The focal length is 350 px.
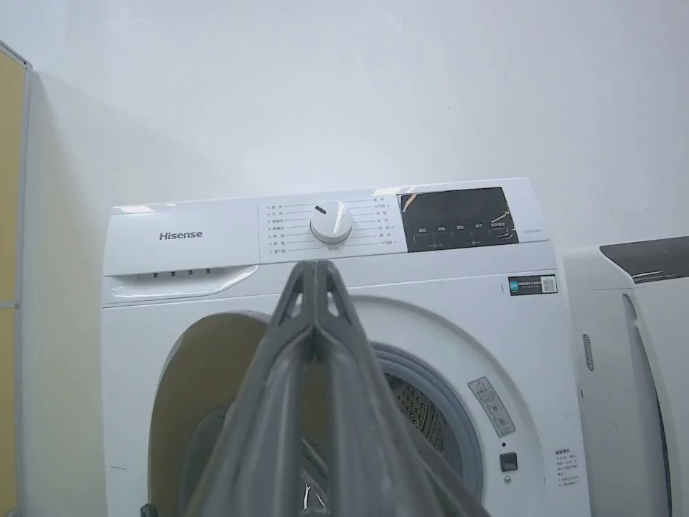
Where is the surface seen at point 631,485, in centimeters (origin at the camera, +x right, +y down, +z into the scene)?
(57.8, 46.0, 72.1)

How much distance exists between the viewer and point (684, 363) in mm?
648

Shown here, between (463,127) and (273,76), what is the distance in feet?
1.808

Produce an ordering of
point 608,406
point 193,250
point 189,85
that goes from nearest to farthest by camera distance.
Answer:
point 193,250, point 608,406, point 189,85

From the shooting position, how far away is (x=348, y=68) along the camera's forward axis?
96.6 cm

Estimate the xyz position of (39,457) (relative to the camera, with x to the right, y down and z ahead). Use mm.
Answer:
(-798, 524, 842)

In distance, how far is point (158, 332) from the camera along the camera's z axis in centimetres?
41.8

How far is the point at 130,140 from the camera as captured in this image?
910 mm

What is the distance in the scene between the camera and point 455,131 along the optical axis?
98.3 centimetres

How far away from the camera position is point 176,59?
92.9 centimetres

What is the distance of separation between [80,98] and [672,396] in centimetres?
152.4

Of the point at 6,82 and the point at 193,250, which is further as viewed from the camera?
the point at 6,82

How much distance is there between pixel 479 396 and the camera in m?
0.469

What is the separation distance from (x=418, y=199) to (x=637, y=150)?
938mm

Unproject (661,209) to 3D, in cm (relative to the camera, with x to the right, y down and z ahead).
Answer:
(89.7, -14.0, 101.5)

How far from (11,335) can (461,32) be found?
1.480 meters

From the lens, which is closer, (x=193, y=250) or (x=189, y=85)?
(x=193, y=250)

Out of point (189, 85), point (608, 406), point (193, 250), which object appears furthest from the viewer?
point (189, 85)

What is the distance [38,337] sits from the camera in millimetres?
864

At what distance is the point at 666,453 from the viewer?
2.178ft

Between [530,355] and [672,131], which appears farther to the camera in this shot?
[672,131]

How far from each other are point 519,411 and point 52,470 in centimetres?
111.3

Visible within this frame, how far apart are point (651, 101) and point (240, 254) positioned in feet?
4.168
